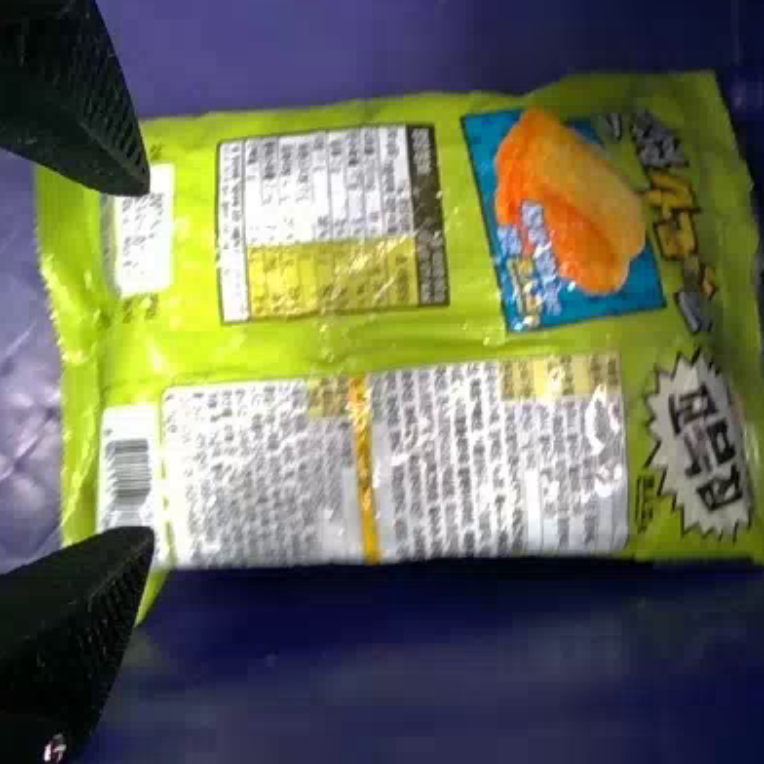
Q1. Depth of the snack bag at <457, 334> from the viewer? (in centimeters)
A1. 21.8

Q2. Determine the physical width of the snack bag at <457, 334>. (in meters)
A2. 0.137

